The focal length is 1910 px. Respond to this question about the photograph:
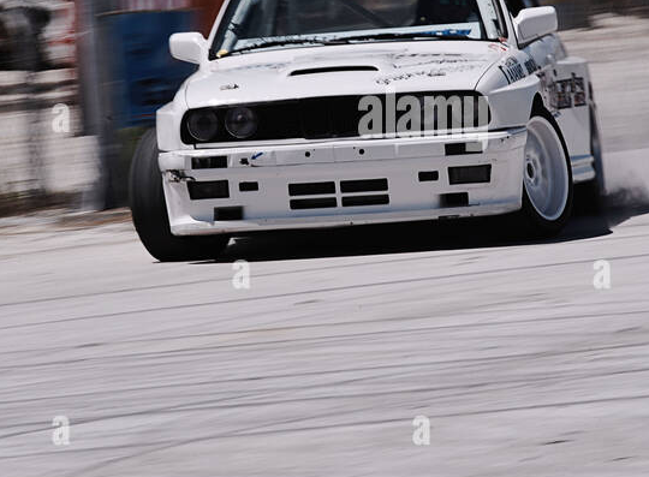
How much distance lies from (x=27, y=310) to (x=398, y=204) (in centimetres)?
177

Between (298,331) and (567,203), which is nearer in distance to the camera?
(298,331)

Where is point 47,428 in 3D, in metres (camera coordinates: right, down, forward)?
(-0.89, 0.61, 6.22)

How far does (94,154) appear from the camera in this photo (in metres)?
12.3

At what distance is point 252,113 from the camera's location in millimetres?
9085

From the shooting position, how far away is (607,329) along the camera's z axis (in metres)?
7.15

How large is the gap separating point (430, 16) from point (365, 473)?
488cm

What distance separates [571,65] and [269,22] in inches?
63.3

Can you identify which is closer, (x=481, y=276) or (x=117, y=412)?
(x=117, y=412)

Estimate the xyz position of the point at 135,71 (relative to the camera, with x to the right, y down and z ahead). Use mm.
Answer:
(-1209, -1069, 12277)

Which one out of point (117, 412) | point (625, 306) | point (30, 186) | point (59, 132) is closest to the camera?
point (117, 412)

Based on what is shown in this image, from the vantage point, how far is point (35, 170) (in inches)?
516

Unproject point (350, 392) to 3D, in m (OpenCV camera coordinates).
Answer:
(0.09, 0.51, 6.43)

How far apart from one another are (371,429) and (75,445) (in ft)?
3.00

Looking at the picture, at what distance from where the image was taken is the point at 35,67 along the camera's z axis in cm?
1306

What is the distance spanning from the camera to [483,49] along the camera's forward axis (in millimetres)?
9345

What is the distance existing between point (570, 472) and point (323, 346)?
216cm

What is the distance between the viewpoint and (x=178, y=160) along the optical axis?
919 cm

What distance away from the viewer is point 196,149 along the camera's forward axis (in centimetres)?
915

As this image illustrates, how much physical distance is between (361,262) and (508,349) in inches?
95.0

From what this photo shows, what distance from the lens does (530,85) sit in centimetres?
917

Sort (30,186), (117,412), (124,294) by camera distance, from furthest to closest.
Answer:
(30,186) → (124,294) → (117,412)
